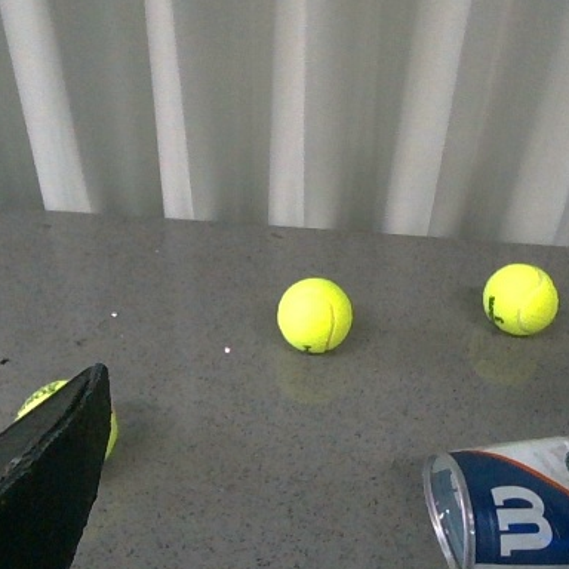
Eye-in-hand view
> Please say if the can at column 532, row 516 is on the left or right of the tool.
right
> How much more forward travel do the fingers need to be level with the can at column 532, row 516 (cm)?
14.3cm
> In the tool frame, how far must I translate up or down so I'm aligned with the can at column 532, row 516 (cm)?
down: 22.4cm
